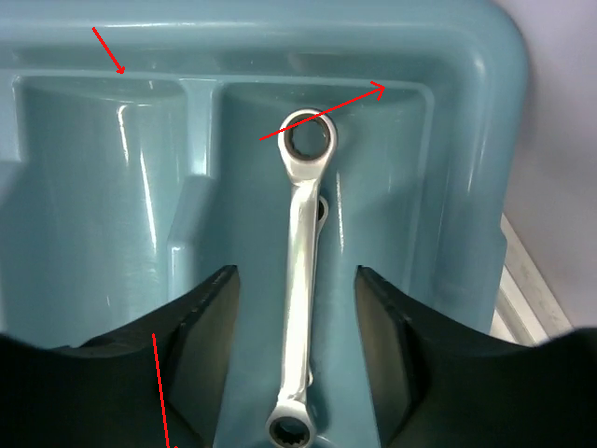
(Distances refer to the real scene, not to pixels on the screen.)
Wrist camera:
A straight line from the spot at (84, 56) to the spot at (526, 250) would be 0.274 m long.
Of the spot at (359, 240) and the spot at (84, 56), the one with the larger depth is the spot at (359, 240).
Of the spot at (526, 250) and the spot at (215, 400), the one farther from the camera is the spot at (526, 250).
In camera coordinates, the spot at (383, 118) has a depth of 0.200 m.
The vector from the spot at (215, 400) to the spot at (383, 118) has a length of 0.160 m.
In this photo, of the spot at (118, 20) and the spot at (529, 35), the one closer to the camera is the spot at (118, 20).
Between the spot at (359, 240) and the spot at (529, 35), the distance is 0.141 m.
